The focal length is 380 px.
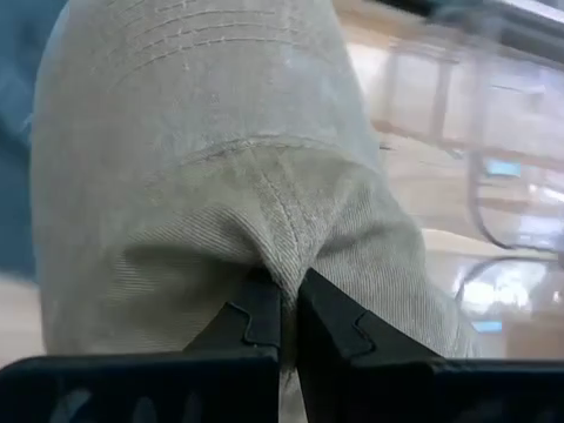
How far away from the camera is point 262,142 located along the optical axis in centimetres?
10.1

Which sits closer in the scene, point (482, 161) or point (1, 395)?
point (1, 395)

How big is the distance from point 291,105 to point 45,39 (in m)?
0.197

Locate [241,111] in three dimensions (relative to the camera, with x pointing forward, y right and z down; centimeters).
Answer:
(10.3, -1.1, -2.7)

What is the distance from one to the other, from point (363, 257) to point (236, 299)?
0.041 meters

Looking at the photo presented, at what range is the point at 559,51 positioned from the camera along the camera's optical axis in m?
0.348

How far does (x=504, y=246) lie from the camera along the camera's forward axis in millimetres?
348

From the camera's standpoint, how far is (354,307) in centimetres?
7.7

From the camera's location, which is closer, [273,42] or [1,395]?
[1,395]

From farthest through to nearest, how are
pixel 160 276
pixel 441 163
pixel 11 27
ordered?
1. pixel 441 163
2. pixel 11 27
3. pixel 160 276

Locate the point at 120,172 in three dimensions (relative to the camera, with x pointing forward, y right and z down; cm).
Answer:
(10.4, -4.5, -1.1)

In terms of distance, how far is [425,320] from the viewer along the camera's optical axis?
0.353 feet

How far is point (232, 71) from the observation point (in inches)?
4.20

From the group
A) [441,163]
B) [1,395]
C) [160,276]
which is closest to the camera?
[1,395]

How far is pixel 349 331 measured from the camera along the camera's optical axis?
0.219 feet

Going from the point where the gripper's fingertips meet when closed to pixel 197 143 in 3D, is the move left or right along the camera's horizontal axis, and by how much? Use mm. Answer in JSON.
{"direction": "left", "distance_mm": 26}

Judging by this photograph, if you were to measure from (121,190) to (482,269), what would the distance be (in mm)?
329

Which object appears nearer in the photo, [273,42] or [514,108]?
[273,42]

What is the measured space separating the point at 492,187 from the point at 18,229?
1.200ft

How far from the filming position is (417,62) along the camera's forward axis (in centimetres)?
30.9

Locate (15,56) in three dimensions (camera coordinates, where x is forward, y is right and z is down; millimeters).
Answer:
(215, -158, -92)

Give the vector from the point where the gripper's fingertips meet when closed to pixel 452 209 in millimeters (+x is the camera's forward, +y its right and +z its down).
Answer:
(218, 140, -21)

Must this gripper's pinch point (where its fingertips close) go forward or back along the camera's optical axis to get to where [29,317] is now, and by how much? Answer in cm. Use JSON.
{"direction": "forward", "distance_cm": 11.7}

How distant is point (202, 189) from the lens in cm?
9.5

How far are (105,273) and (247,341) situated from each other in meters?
0.059

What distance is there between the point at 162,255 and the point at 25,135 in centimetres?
18.6

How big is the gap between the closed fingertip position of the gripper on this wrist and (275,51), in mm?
67
